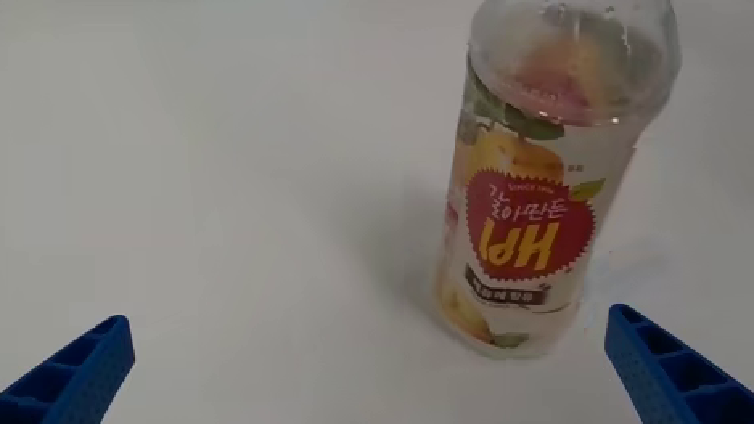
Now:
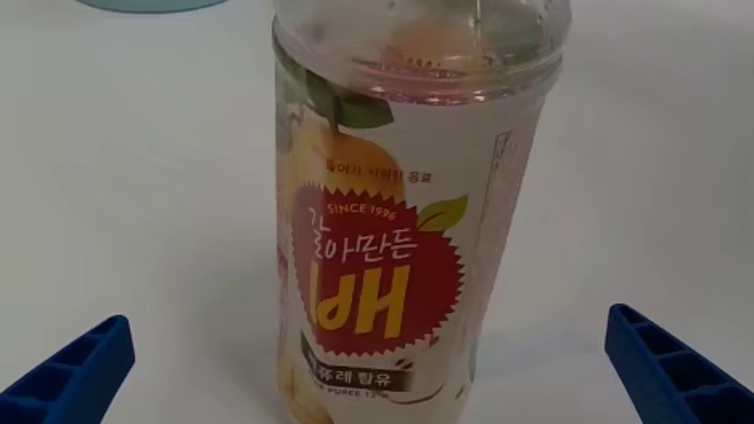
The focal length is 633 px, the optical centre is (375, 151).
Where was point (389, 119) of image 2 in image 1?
[561, 135]
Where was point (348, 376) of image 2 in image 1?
[503, 295]
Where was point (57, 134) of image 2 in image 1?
[219, 103]
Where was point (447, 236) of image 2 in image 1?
[588, 204]
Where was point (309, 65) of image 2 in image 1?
[510, 101]
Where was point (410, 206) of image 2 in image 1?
[565, 185]
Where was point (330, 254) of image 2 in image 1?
[506, 216]
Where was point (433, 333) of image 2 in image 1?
[569, 265]
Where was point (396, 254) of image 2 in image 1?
[551, 215]
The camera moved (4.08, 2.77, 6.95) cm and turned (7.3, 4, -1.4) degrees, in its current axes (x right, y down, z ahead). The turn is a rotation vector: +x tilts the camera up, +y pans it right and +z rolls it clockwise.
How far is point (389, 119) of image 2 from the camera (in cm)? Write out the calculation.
In image 1: (561, 135)
Lens distortion: small
With the camera's turn undone = (561, 135) rotated by (-7.3, -4, 1.4) degrees = (514, 219)
Parallax in x = 514 - 389 = 125 px
Pixels from centre = 514 - 375 = 139 px
Depth = (focal length × move right - pixels from centre × move ahead) / parallax = (633 × 4.08 - 139 × 6.95) / 125 = (2582.64 - 966.05) / 125 = 1616.59 / 125 = 12.9 cm
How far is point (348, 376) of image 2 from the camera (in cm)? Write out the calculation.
In image 1: (503, 295)
Lens distortion: small
With the camera's turn undone = (503, 295) rotated by (-7.3, -4, 1.4) degrees = (457, 383)
Parallax in x = 457 - 348 = 109 px
Pixels from centre = 457 - 375 = 82 px
Depth = (focal length × move right - pixels from centre × move ahead) / parallax = (633 × 4.08 - 82 × 6.95) / 109 = (2582.64 - 569.9) / 109 = 2012.74 / 109 = 18.5 cm
